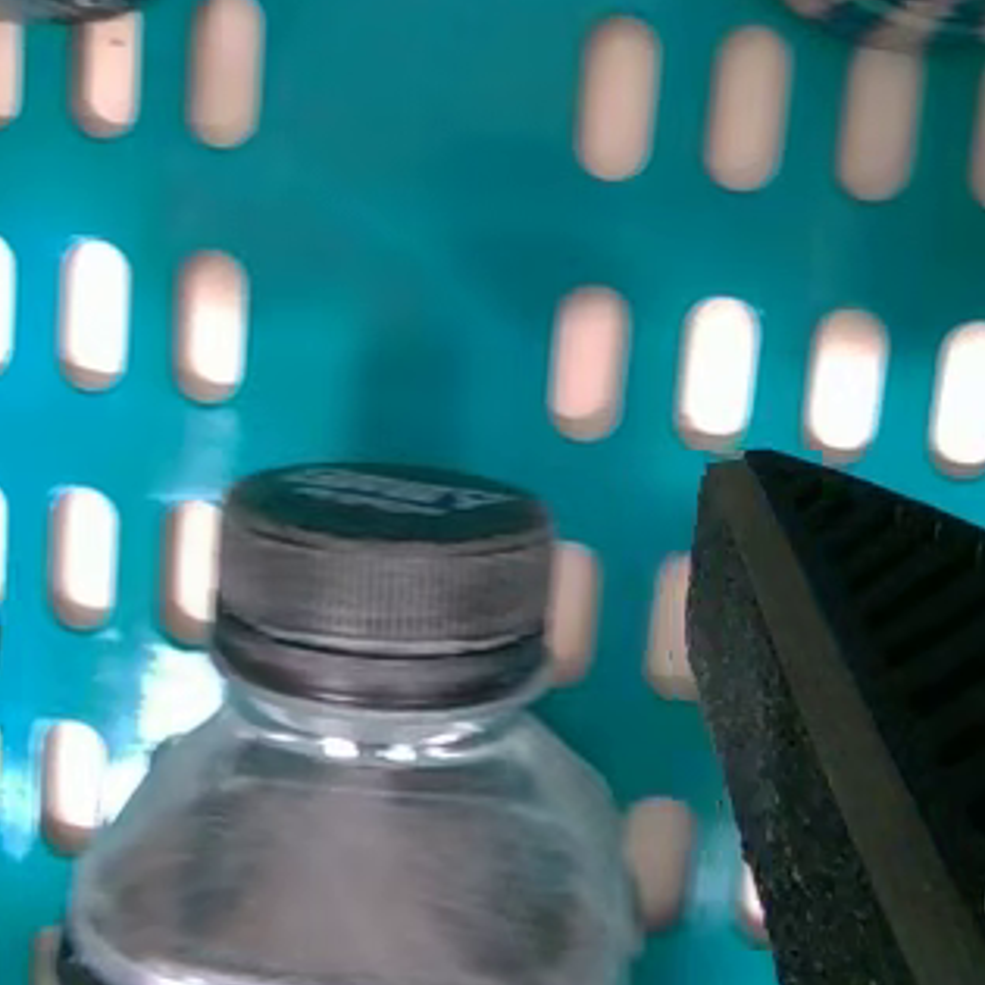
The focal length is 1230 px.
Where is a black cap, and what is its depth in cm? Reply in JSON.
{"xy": [383, 586], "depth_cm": 12.2}
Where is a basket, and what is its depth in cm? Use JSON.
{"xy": [461, 173], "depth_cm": 17.2}
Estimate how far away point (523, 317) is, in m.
0.174
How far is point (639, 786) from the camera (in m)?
0.181
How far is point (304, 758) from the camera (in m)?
0.131
